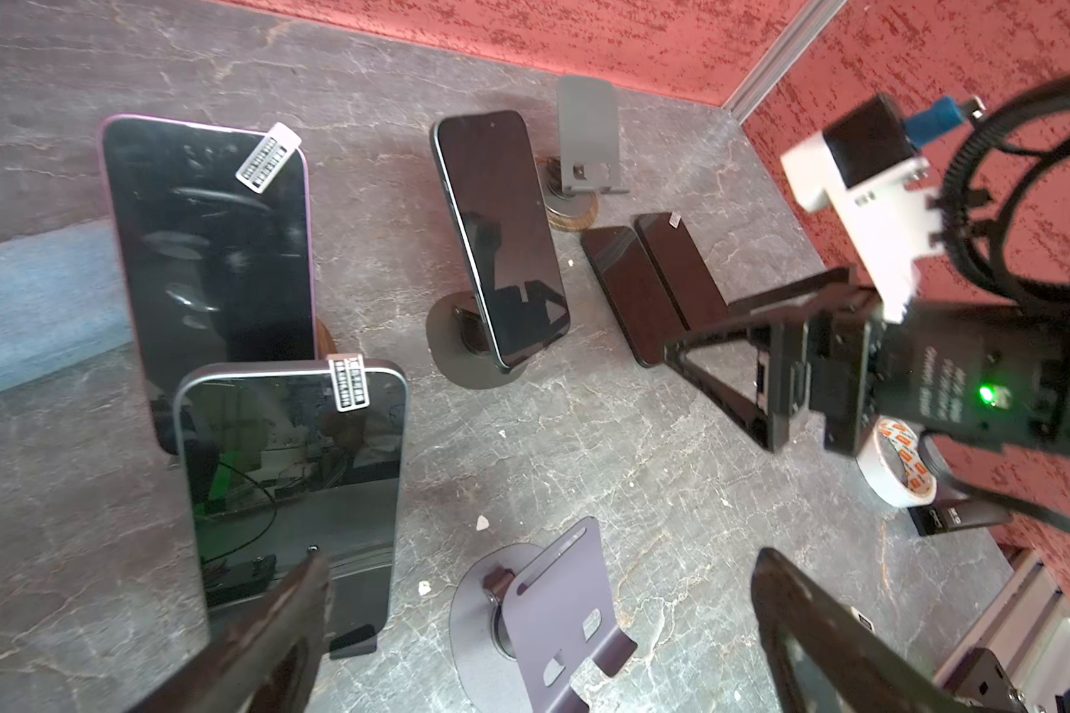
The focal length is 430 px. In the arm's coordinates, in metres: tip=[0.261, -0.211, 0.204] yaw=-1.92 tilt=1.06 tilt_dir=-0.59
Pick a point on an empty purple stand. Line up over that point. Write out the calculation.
Empty purple stand: at (550, 617)
Spot straight below the gripper: (406, 601)
Offset right in the picture ≈ 0.052 m
Offset up in the picture ≈ -0.008 m
Picture right, in the arm's axes = (cos(yaw), sin(yaw)) = (cos(-1.92), sin(-1.92)) = (-0.342, -0.940)
Picture up, in the arm's axes = (-sin(yaw), cos(yaw)) = (0.940, -0.342)
Move = offset right × picture right + offset up × picture up = 0.052 × (-0.342, -0.940) + (-0.008) × (0.940, -0.342) = (-0.025, -0.046) m
Goal = tip + move = (0.261, -0.211) + (-0.025, -0.046) = (0.236, -0.257) m
Distance to move = √((-0.025)² + (-0.046)²) = 0.052 m
Lined up before moving (within 0.02 m)? 0.052 ≥ 0.02, so no
